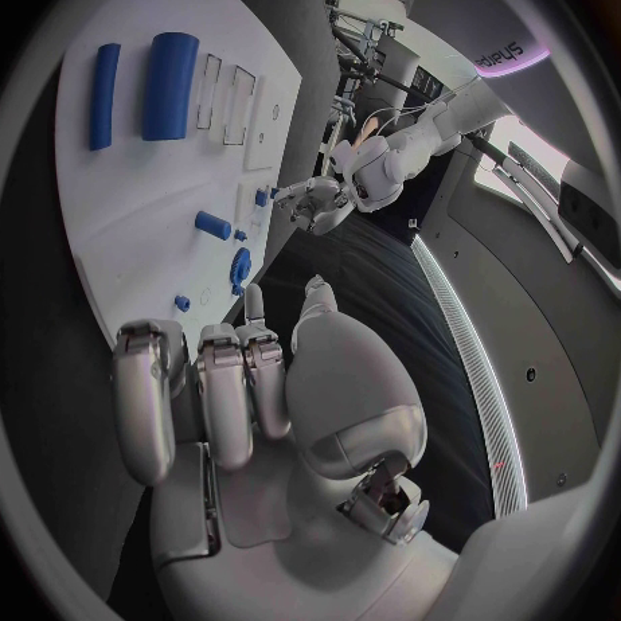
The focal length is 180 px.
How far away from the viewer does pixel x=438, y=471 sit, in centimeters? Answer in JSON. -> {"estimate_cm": 67.6}
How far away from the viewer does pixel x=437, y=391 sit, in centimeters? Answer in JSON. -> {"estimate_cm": 99.1}
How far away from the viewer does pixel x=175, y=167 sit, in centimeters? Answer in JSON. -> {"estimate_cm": 10.4}
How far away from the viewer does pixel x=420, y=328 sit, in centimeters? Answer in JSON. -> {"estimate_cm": 134.5}
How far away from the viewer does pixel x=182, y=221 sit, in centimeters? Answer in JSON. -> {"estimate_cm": 12.7}
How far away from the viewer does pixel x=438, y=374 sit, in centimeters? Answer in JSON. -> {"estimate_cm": 109.6}
